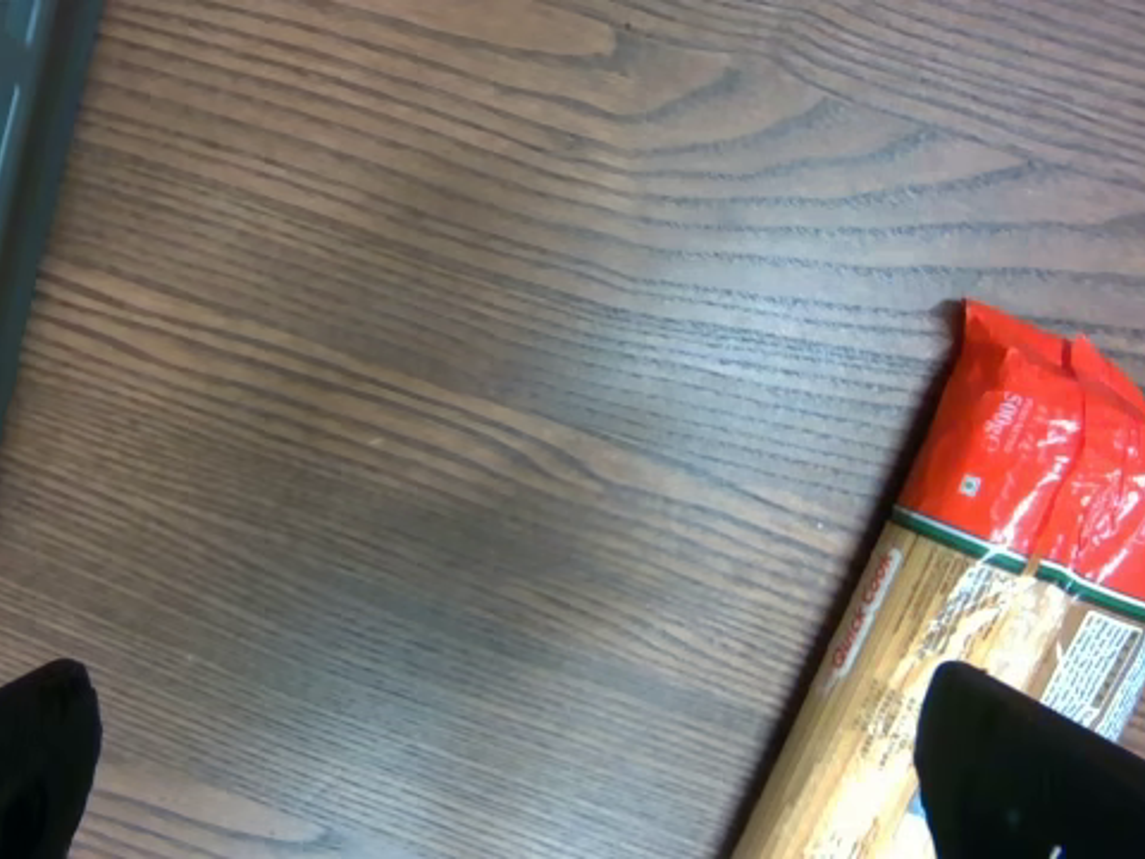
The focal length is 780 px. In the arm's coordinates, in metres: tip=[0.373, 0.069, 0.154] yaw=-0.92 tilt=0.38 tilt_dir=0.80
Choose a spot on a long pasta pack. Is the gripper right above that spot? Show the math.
Long pasta pack: at (1057, 516)
Spot straight below the gripper: (525, 496)
Error right in the image ≈ 0.152 m
Error up in the image ≈ 0.001 m
Image right, in the arm's axes = (cos(yaw), sin(yaw)) = (cos(-0.92), sin(-0.92)) = (0.606, -0.796)
Image up, in the arm's axes = (-sin(yaw), cos(yaw)) = (0.796, 0.606)
Move = error right × image right + error up × image up = 0.152 × (0.606, -0.796) + 0.001 × (0.796, 0.606) = (0.093, -0.120) m
Target = tip + move = (0.373, 0.069) + (0.093, -0.120) = (0.466, -0.051) m
Distance to move = √(0.093² + (-0.120)²) = 0.152 m
Lined up (within 0.02 m)? 0.152 ≥ 0.02, so no
